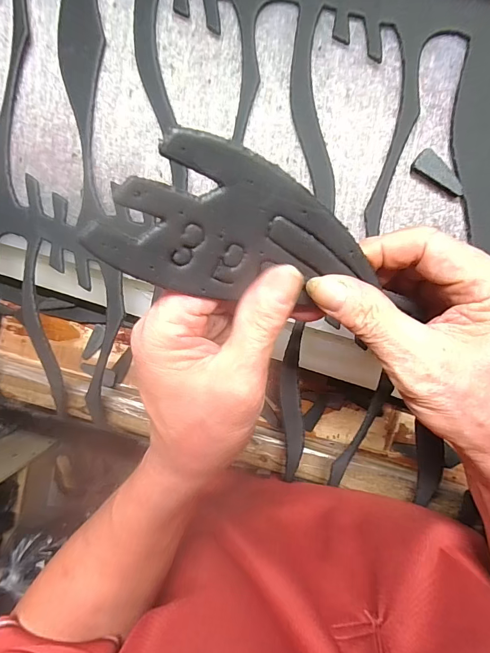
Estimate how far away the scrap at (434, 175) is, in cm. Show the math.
Edges: (411, 163), (463, 193)
Physical span ≈ 4.2 cm
Span in pixels = sqrt((463 - 411)^2 + (193 - 163)^2) = 60 px
Focal length ≈ 380 px
Distance = focal length * physical span / span in pixels = 380 * 4.2 / 60 = 26.6 cm
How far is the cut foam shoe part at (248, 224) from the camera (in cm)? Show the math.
Edges: (127, 179), (378, 287)
Physical span ≈ 11.6 cm
Span in pixels = sqrt((378 - 127)^2 + (287 - 179)^2) = 273 px
Distance = focal length * physical span / span in pixels = 380 * 11.6 / 273 = 16.1 cm
